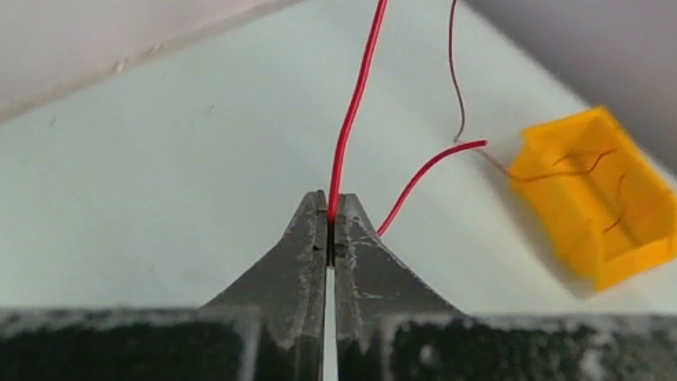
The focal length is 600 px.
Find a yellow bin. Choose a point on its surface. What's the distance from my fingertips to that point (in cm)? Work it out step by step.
Where the fingertips would meet: at (333, 208), depth ~ 14.9 cm
Yellow bin: at (601, 199), depth ~ 70.8 cm
Forward = object depth - fingertip depth = 70.8 - 14.9 = 55.9 cm
Right of the fingertips ~ 31.4 cm
Down from the fingertips ~ 6.2 cm
Distance = sqrt(forward**2 + right**2 + down**2) = sqrt(55.9**2 + 31.4**2 + 6.2**2) = 64.4 cm
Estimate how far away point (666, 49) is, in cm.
75.3
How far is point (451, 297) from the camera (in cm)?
60.9
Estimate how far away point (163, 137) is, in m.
0.683
